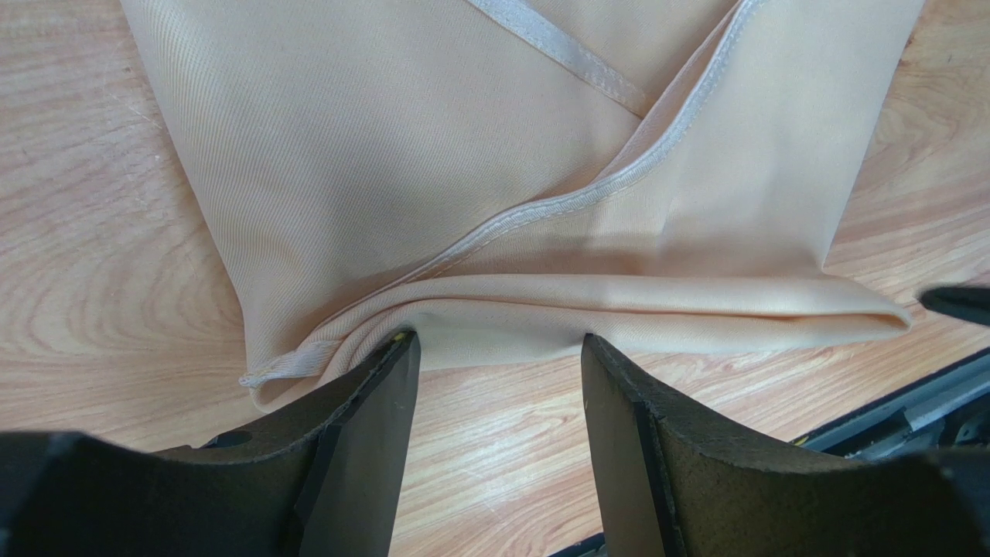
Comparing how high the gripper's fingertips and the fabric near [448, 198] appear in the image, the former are lower.
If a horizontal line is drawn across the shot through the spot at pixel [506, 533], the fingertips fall above it.
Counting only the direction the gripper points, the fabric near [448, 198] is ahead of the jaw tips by 3.1 cm.
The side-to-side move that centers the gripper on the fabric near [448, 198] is 1.5 cm left.
